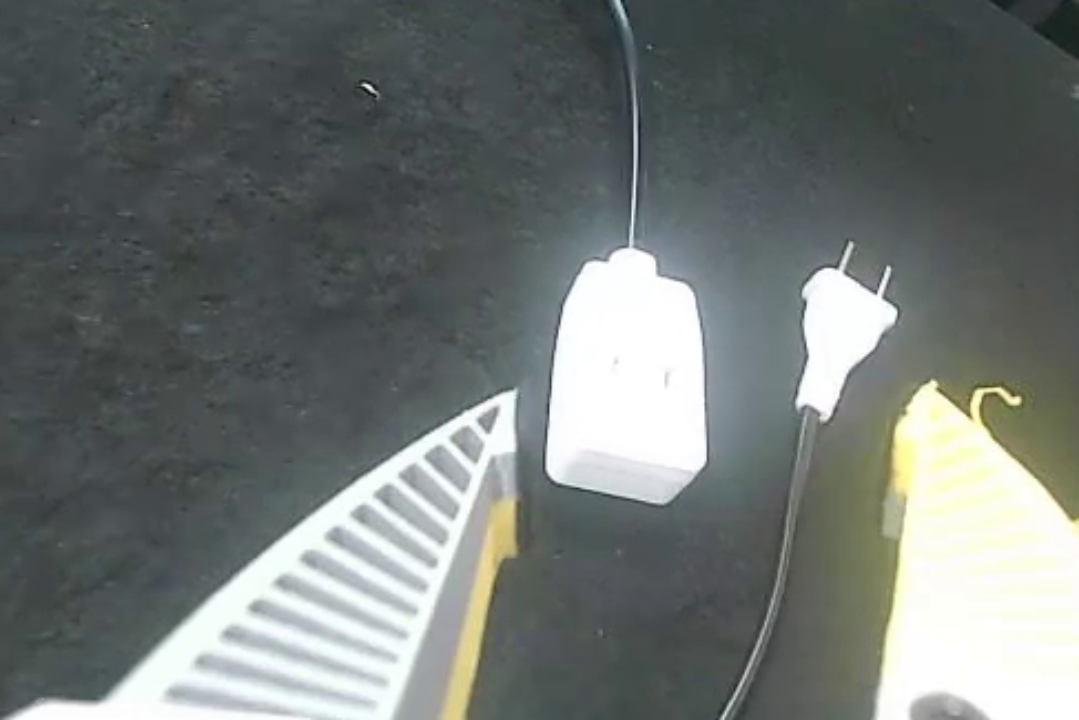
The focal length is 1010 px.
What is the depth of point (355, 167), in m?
0.244
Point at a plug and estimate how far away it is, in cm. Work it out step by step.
Pixel: (847, 315)
Opposite edges: (805, 311), (867, 354)
Apparent span = √((867 − 805)² + (354 − 311)²) = 75 px
True span ≈ 1.9 cm
Depth = focal length × true span ÷ apparent span = 1010 × 1.9 ÷ 75 = 25.6 cm
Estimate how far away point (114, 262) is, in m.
0.207
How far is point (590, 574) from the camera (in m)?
0.202
